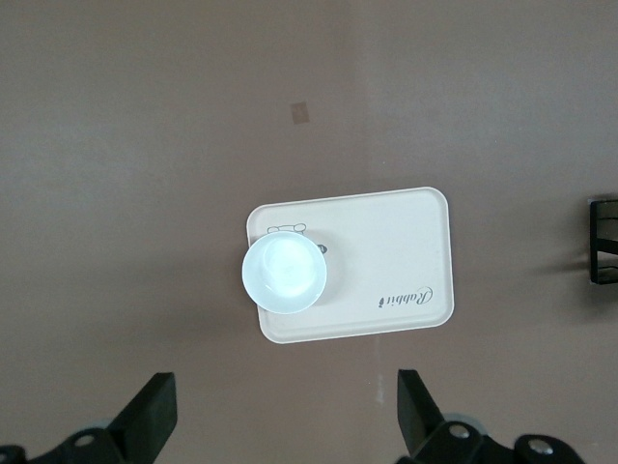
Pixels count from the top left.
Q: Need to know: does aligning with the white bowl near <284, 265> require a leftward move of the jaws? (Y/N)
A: Y
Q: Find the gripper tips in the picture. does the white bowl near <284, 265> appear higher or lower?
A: higher
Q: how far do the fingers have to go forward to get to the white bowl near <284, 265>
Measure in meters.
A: 0.400 meters
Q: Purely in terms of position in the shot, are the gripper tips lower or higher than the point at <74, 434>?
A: higher
